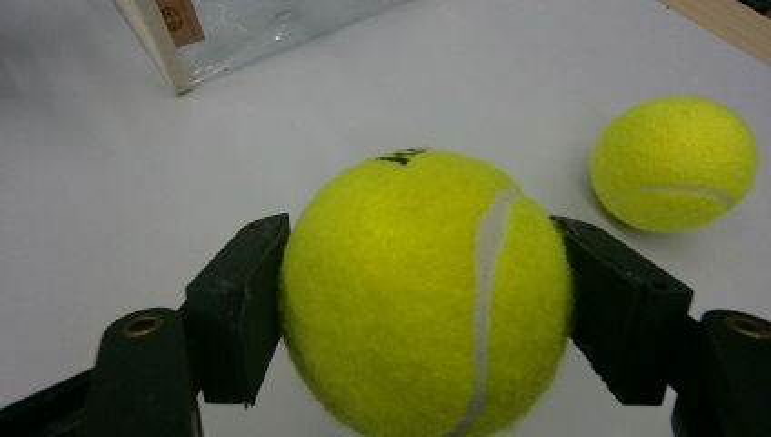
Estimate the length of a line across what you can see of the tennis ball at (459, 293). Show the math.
Real span ≈ 5.8 cm
Endpoints: (282, 293), (570, 293)
Span in pixels = 570 - 282 = 288 px
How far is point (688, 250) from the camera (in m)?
0.210
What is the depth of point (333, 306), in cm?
7.2
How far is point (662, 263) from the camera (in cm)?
20.6
